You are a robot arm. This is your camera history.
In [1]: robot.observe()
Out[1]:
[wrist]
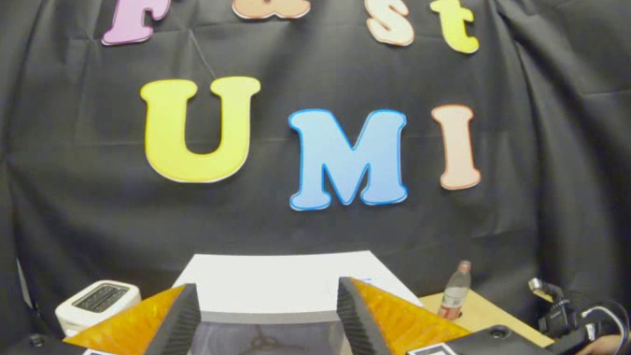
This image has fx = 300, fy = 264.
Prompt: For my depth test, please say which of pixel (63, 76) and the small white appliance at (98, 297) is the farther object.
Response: pixel (63, 76)

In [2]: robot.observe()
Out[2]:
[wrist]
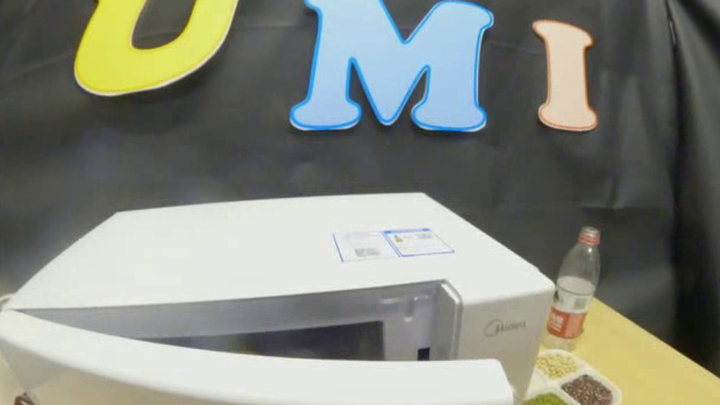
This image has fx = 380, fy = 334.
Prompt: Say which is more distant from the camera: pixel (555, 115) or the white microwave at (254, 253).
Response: pixel (555, 115)

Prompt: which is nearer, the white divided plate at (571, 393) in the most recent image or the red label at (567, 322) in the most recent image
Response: the white divided plate

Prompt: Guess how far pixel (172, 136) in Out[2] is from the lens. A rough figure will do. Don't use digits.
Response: fifty-four centimetres

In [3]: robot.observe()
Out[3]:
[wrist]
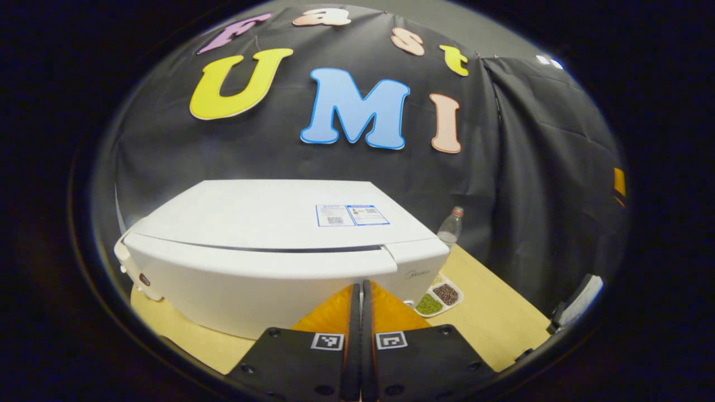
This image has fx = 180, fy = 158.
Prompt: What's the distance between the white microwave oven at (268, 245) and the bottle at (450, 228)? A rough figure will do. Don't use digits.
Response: forty-four centimetres

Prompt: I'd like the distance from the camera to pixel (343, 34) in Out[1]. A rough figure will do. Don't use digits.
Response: eighty-four centimetres

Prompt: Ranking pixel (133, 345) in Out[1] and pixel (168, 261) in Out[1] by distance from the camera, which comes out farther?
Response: pixel (168, 261) in Out[1]

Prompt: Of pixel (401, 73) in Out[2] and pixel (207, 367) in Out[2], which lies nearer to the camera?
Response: pixel (207, 367) in Out[2]

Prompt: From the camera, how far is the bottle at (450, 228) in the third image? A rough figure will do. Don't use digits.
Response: forty-three centimetres

